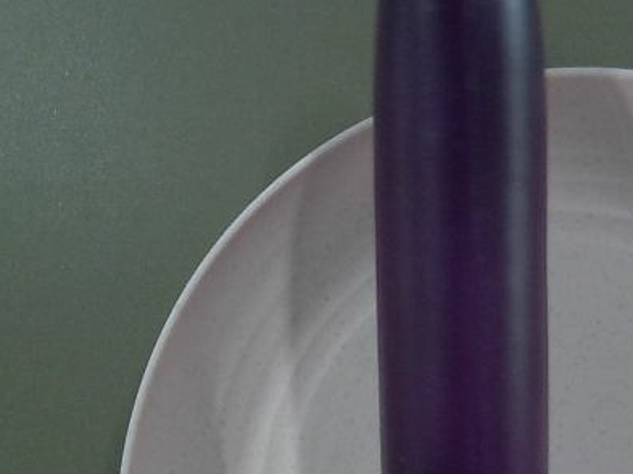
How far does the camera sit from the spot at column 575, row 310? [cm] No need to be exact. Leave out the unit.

21

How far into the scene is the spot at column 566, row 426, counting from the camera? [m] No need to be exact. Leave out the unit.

0.20

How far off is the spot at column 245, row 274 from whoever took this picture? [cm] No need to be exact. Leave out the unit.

21

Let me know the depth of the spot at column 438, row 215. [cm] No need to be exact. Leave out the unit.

17

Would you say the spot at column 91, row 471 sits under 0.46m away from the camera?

yes

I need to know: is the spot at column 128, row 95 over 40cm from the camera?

no

